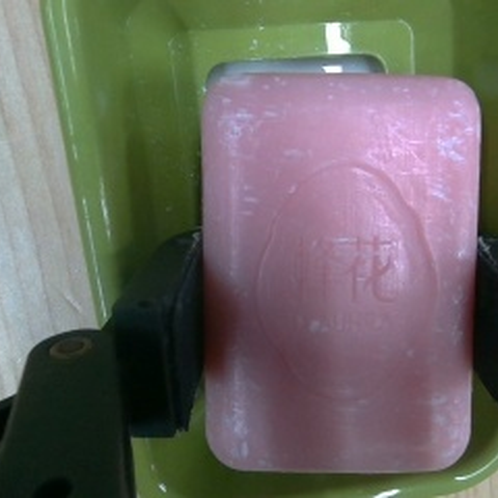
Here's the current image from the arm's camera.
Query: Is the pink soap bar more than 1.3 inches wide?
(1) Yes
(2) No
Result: 1
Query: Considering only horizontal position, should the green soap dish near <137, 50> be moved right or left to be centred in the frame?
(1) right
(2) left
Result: 1
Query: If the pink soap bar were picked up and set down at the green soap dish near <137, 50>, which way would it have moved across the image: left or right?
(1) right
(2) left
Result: 2
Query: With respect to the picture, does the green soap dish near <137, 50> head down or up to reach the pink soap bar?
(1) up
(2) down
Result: 2
